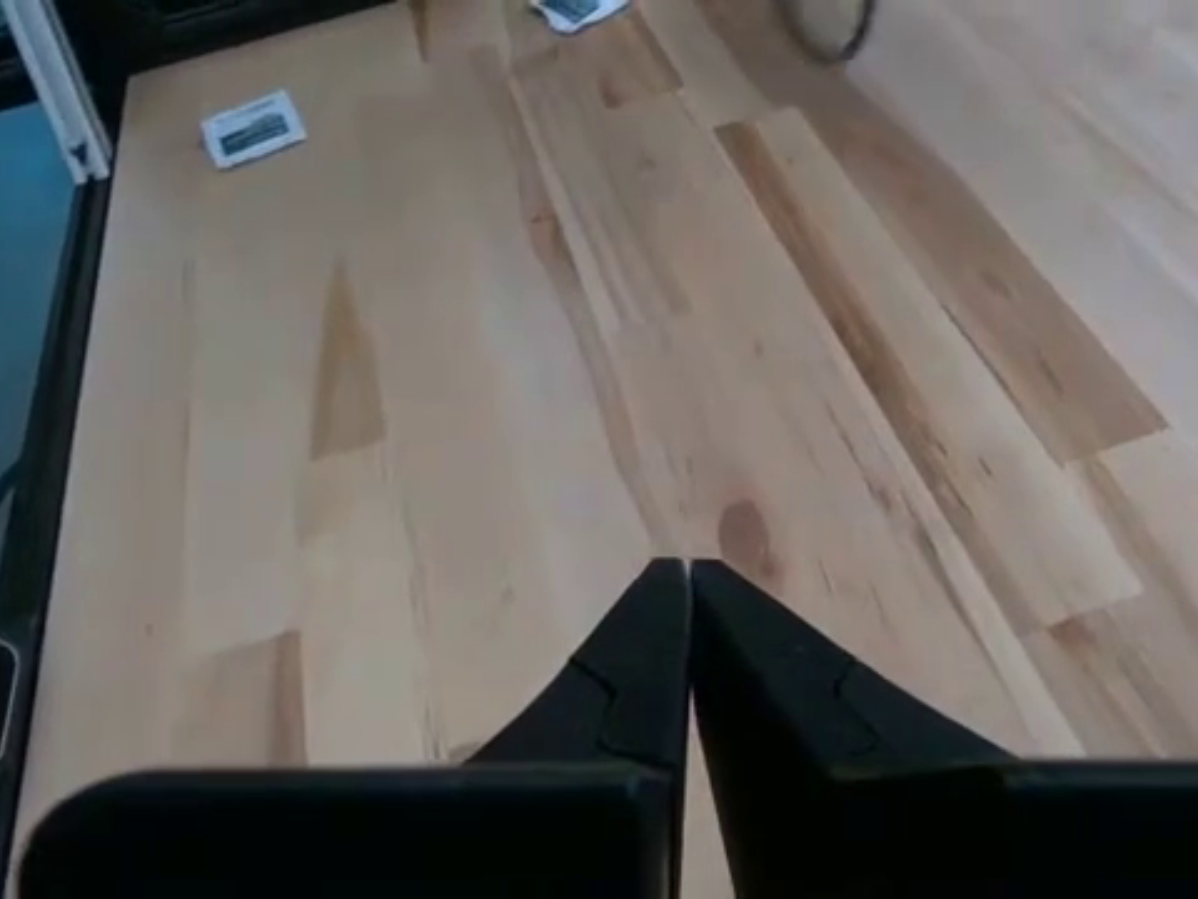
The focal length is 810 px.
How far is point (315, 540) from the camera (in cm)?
29.5
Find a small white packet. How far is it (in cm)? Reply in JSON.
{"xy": [250, 128], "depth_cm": 45.2}
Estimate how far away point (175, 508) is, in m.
0.311
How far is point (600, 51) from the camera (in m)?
0.452
